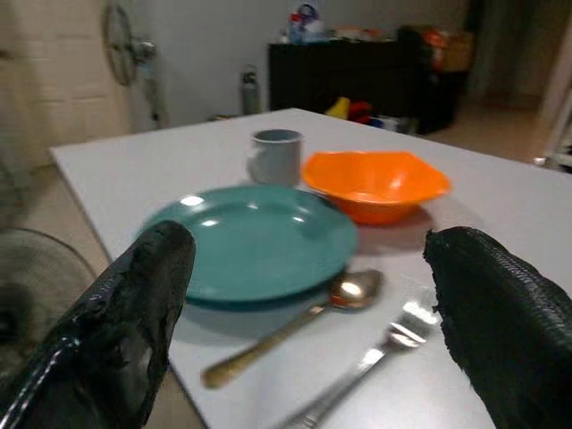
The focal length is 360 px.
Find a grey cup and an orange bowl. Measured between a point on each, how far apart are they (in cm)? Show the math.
Grey cup: pixel (275, 155), depth ≈ 52.1 cm
Orange bowl: pixel (375, 183), depth ≈ 51.9 cm
Difference across the image ≈ 14.9 cm
Depth difference = 52.1 - 51.9 = 0.2 cm
Distance = √(difference across the image² + depth difference²) = √(14.9² + 0.2²) = 14.9 cm
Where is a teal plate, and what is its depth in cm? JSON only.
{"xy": [255, 239], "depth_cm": 42.2}
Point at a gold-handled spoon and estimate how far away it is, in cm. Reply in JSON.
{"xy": [294, 326], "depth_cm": 30.5}
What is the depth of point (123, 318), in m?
0.063
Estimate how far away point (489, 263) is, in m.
0.076
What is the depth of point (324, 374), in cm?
26.4
